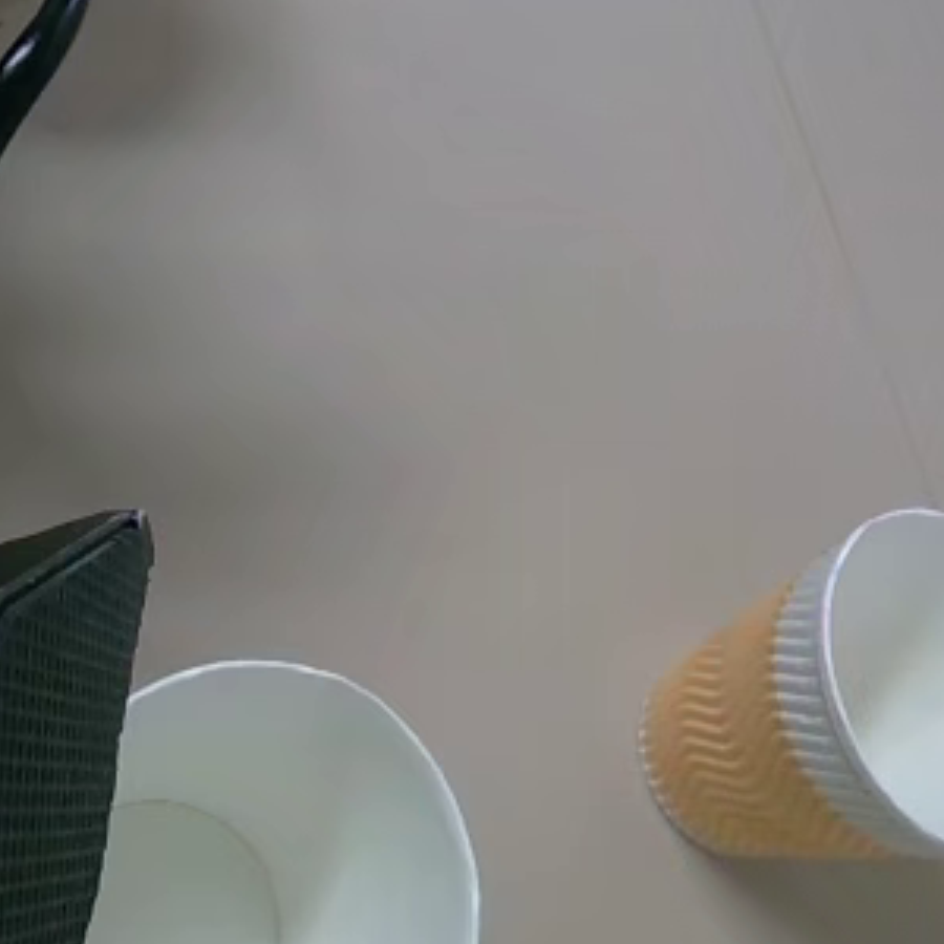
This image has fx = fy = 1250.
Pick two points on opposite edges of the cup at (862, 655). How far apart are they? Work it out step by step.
Actual size ≈ 7.0 cm
Edge pixels: (862, 527), (862, 857)
Size in the image = 857 − 527 = 330 px
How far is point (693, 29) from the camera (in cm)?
43.9
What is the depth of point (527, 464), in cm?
33.7
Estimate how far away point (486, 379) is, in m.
0.343
